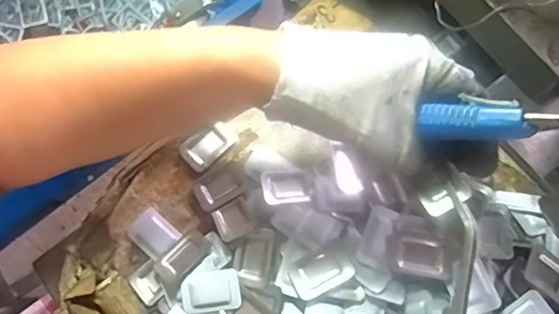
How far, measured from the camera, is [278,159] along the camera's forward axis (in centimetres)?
37.8

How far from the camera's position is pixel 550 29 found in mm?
338

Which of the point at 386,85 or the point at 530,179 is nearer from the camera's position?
the point at 386,85

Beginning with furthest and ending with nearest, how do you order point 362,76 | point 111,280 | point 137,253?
point 137,253 > point 111,280 > point 362,76

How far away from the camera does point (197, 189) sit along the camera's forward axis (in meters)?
0.36

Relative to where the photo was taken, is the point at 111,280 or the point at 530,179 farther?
the point at 530,179

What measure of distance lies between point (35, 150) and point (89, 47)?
71mm

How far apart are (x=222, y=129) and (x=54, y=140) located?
0.13 m

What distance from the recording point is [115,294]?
1.043 feet

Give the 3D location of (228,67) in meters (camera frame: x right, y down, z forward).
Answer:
(-0.027, -0.046, 0.256)

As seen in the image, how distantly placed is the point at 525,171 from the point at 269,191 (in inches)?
7.27

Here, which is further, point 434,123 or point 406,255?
point 406,255

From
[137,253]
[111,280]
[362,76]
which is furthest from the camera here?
[137,253]

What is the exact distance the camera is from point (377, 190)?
357 millimetres

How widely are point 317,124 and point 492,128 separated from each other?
3.39 inches

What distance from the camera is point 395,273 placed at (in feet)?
1.06

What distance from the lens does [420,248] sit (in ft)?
1.07

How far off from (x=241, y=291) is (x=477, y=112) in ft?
0.63

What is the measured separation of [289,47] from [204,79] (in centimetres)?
4.8

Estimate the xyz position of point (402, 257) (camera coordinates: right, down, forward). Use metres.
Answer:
(0.078, 0.064, 0.322)

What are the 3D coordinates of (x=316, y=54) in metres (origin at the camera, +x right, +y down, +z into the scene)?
(0.019, -0.053, 0.256)

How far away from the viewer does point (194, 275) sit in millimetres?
342

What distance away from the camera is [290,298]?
331mm
